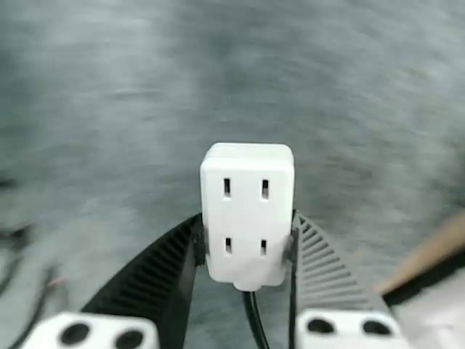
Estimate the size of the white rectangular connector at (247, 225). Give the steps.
Physical size ≈ 5.8 cm
Opposite edges: (247, 143), (247, 290)
Apparent size = 290 - 143 = 147 px
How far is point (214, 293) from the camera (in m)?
0.168
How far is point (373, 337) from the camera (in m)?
0.069
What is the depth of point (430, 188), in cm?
12.9
